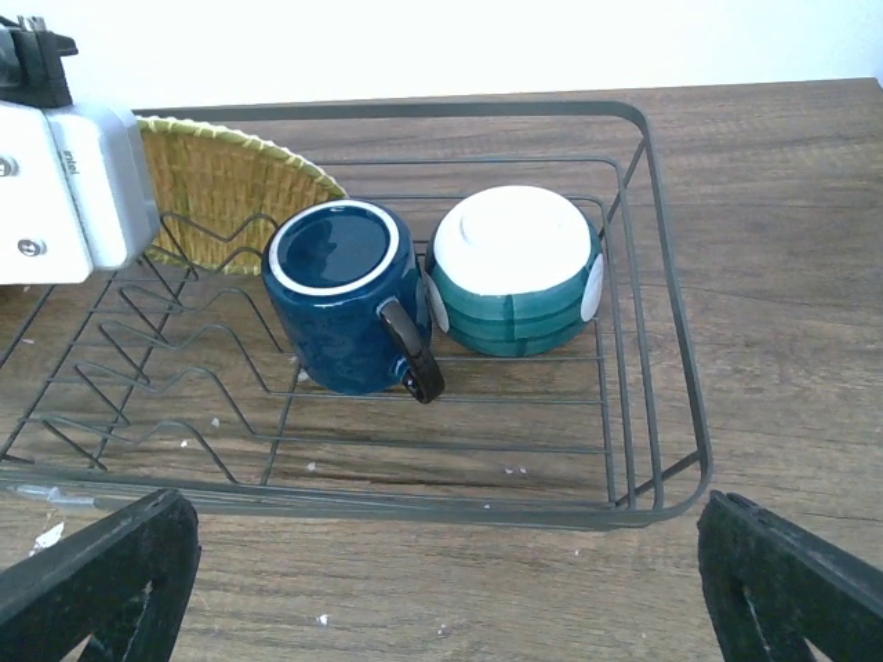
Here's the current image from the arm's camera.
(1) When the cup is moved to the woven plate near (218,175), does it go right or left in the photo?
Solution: left
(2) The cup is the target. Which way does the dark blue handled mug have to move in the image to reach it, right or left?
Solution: right
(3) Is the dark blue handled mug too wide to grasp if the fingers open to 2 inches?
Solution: yes
